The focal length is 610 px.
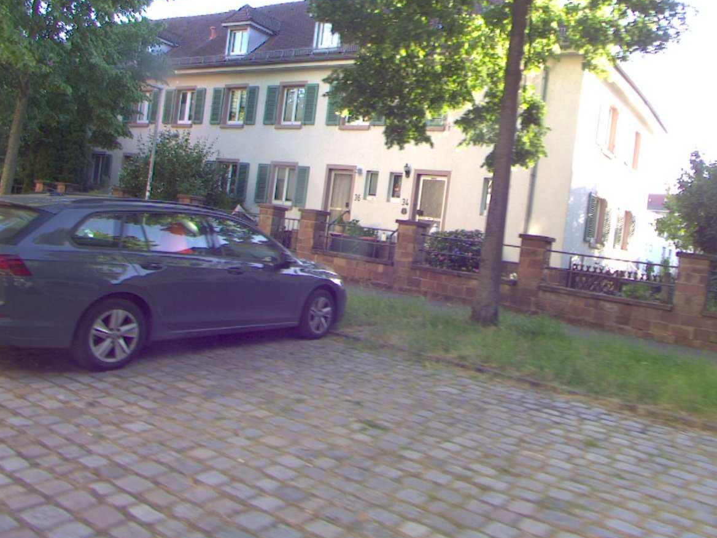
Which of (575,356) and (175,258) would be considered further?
(575,356)

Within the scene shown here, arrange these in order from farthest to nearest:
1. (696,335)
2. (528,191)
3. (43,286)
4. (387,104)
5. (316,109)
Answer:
(316,109) → (528,191) → (696,335) → (387,104) → (43,286)

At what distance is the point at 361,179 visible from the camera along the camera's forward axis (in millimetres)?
19384

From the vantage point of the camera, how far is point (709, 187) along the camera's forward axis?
511 inches

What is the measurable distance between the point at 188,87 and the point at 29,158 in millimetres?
6301

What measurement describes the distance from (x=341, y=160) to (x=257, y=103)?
4581 mm

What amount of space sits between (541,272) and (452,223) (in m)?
5.94

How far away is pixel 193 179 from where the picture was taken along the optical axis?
774 inches

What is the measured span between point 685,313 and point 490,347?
191 inches

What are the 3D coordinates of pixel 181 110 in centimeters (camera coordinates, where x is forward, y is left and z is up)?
(2549, 712, 625)

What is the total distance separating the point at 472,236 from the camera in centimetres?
1582

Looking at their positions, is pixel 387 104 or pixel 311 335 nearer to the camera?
pixel 311 335

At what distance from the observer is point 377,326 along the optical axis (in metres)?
7.98

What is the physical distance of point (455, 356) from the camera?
703 centimetres

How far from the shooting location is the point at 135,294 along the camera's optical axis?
5885 millimetres

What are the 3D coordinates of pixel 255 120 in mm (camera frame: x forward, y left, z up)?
(22426, 3677, 5185)

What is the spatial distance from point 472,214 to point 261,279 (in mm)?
11199

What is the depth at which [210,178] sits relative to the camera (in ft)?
67.3

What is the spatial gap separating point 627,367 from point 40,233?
6022mm

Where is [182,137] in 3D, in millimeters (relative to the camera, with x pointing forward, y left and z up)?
(24971, 6956, 5064)

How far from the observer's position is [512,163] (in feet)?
28.5

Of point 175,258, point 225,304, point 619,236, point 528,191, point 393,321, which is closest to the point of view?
point 175,258

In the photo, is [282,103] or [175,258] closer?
[175,258]
